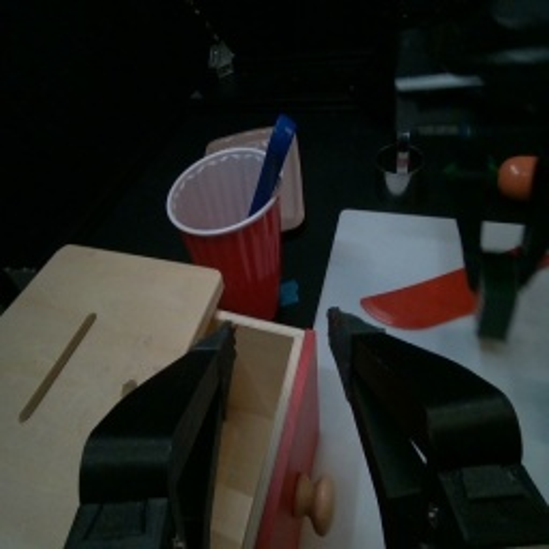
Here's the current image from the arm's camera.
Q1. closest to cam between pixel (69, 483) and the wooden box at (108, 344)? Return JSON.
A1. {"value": "pixel (69, 483)"}

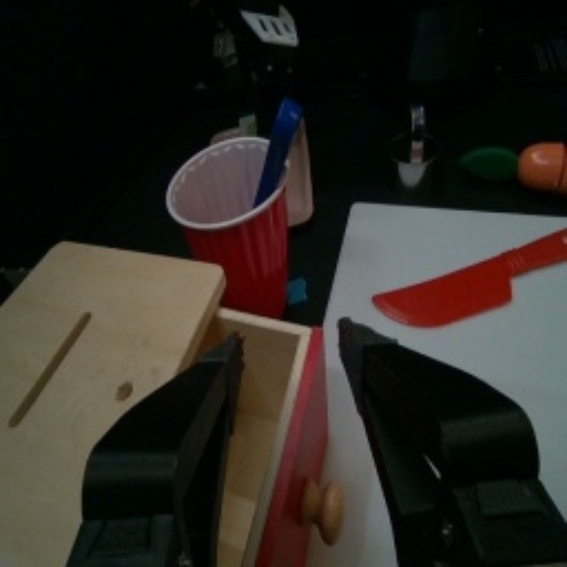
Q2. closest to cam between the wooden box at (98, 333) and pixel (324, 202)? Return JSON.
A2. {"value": "wooden box at (98, 333)"}

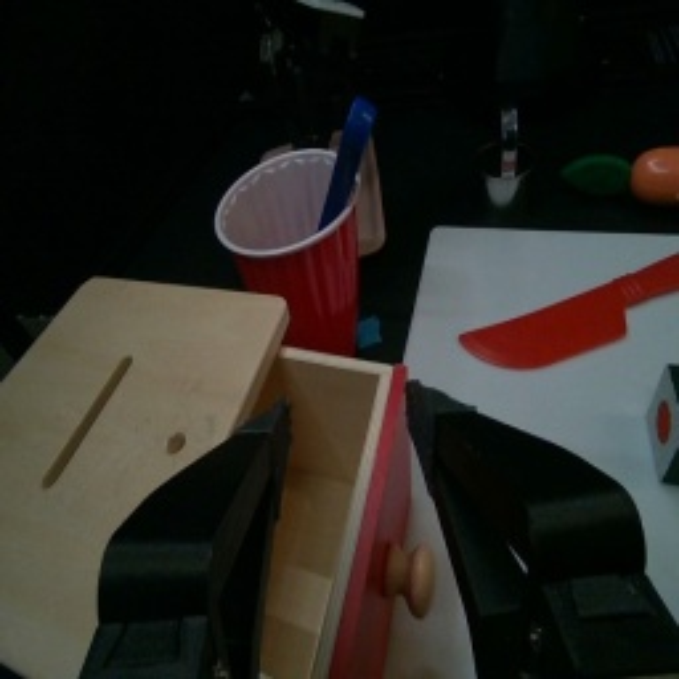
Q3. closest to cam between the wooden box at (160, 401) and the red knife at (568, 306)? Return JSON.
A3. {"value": "wooden box"}

